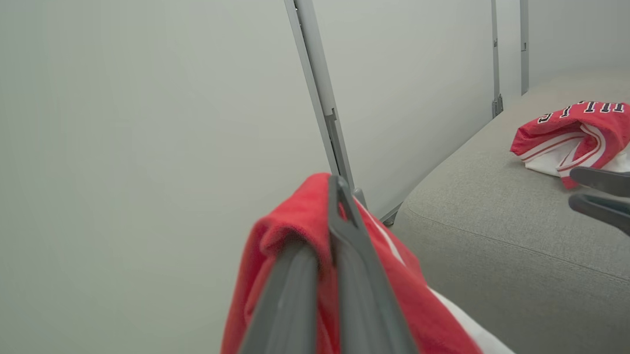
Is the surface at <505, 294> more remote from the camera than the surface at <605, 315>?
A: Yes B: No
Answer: A: Yes
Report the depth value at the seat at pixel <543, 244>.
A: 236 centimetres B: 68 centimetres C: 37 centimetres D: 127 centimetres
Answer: C: 37 centimetres
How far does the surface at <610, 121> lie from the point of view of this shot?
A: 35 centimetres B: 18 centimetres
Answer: A: 35 centimetres
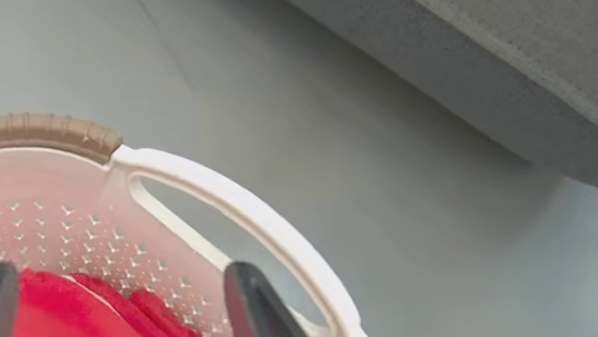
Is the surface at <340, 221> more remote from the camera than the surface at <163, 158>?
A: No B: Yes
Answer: B: Yes
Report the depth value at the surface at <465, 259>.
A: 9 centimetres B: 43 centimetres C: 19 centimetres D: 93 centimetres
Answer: B: 43 centimetres
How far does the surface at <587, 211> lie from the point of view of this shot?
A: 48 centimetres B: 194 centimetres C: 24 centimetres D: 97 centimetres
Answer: A: 48 centimetres
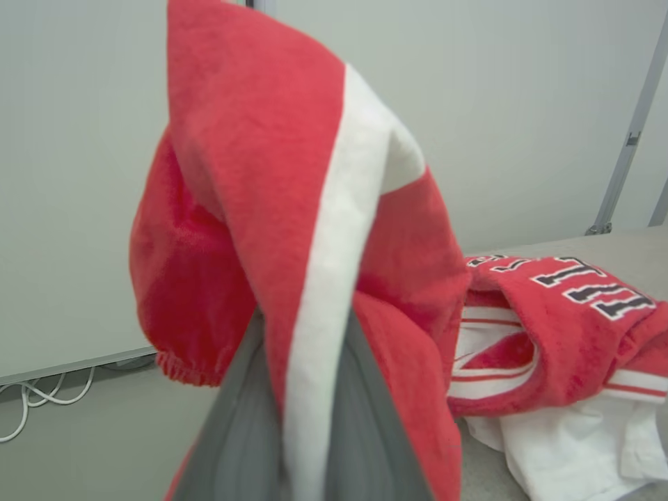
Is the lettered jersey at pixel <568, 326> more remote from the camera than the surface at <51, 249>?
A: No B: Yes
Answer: A: No
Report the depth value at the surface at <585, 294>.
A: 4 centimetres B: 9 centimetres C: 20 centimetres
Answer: C: 20 centimetres
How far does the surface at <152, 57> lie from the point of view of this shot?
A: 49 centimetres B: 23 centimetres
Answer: A: 49 centimetres
